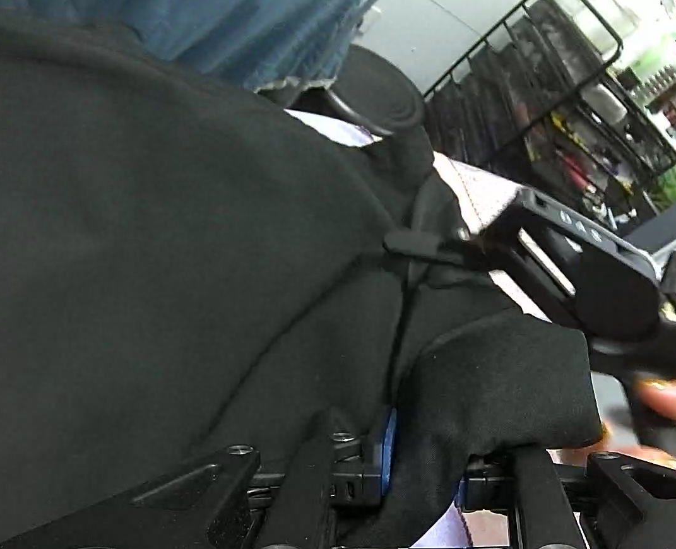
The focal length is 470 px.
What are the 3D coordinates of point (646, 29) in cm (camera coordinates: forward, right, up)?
(69.7, 57.8, 50.5)

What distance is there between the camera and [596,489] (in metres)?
0.076

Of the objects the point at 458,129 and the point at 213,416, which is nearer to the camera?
the point at 213,416

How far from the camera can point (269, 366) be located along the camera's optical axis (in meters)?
0.212

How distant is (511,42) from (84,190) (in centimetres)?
109.6

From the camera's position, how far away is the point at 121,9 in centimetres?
51.8

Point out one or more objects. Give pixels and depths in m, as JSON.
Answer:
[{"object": "black garment", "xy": [105, 256], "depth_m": 0.198}]

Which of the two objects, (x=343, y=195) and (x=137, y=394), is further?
(x=343, y=195)

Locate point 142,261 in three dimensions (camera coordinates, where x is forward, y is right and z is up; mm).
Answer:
(206, -90, 7)

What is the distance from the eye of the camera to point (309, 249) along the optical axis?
246mm

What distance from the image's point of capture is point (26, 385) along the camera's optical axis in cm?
15.5

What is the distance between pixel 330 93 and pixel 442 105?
1.450 feet

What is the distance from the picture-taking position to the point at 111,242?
202mm

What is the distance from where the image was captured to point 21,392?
152mm

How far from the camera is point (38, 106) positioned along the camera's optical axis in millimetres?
217

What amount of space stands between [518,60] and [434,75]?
1.208 feet

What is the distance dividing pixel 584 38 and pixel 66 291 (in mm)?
978

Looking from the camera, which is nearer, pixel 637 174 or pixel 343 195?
pixel 343 195
